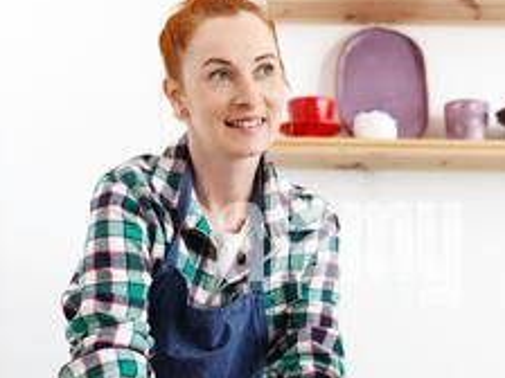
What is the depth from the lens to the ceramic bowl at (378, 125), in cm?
181.9
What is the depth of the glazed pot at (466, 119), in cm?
185.5
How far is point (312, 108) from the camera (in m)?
1.84
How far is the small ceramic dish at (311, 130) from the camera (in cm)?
183.6
